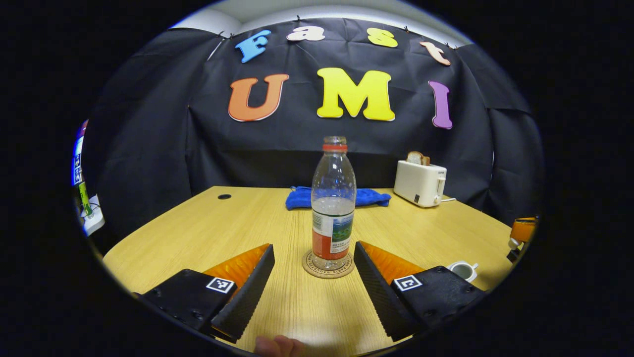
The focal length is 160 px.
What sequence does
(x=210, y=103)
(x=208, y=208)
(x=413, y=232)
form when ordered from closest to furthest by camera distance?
(x=413, y=232)
(x=208, y=208)
(x=210, y=103)

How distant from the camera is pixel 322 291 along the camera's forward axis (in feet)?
0.53

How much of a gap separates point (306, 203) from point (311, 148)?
275 mm

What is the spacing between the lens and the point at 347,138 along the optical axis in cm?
59.9

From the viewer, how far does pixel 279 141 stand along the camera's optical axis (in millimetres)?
611

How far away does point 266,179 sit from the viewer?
65.1 cm

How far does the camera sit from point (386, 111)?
0.57m

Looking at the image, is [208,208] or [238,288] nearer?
[238,288]

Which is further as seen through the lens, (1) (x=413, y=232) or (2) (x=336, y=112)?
(2) (x=336, y=112)

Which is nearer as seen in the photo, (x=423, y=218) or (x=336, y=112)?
(x=423, y=218)

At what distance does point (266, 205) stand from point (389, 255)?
1.315 feet

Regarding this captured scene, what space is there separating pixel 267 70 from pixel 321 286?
0.89 meters

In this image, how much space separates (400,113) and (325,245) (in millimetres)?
679

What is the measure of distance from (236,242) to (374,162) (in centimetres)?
58.2

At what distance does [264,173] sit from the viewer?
25.36 inches

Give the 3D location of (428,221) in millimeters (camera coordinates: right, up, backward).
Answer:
(304, -120, -339)

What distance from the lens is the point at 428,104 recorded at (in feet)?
1.77

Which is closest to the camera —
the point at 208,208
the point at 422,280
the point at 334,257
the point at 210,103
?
the point at 422,280

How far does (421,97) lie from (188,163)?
1.20 meters

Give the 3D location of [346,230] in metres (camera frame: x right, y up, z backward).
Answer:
(0.039, -0.069, -0.189)

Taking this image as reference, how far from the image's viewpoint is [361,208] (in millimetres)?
446

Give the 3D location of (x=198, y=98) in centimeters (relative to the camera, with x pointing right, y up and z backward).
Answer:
(-60.4, 49.2, -53.5)

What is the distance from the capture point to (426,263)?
7.49 inches
